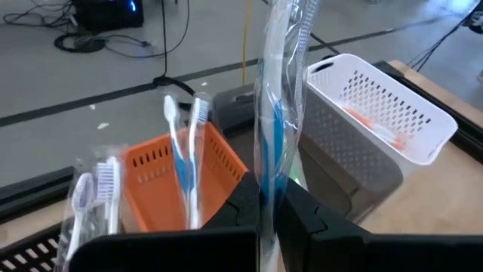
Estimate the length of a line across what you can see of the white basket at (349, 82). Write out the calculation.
Real span ≈ 20.6 cm
Opposite edges: (332, 58), (437, 155)
Span in the image = √((437 - 332)² + (155 - 58)²) = 143 px
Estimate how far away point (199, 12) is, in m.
2.539
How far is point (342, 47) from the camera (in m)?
2.563
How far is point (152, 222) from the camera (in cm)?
25.4
